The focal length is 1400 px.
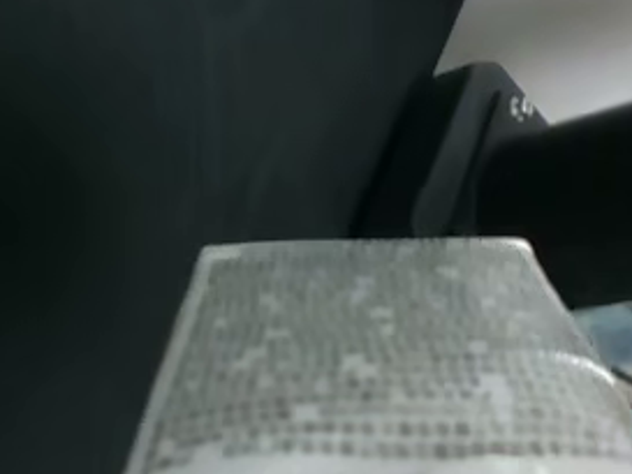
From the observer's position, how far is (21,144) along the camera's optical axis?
0.381 meters

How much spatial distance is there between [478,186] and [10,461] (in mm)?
173

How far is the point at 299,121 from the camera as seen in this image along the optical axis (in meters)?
0.456

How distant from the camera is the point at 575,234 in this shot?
0.420 meters

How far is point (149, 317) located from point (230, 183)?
53 millimetres

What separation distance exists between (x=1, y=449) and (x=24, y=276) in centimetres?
4.7

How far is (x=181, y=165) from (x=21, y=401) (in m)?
0.089

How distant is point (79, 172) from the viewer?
0.394 m

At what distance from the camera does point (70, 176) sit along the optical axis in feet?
1.284

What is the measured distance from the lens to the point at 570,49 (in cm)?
77.8

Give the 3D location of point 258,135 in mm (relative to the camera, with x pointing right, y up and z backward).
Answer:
(-18, 32, -442)

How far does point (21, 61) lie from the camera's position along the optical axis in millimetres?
385

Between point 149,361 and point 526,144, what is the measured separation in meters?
0.139

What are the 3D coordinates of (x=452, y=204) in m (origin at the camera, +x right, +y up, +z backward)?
(0.043, 0.010, -0.445)

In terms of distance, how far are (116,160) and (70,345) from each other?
0.056 m

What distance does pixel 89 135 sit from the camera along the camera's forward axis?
1.305 feet

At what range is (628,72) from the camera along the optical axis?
2.589ft

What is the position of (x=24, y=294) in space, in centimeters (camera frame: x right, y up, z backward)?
(-7.8, -1.6, -37.6)
